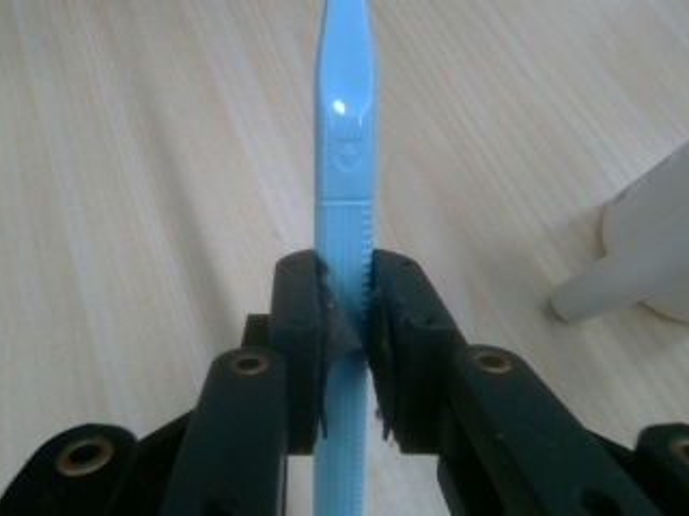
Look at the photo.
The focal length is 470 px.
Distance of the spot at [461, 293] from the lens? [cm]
20.5
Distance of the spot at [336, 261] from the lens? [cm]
9.0
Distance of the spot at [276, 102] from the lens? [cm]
22.4
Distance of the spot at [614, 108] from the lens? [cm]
27.0
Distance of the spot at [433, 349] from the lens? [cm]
7.4
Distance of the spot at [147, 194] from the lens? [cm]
19.1
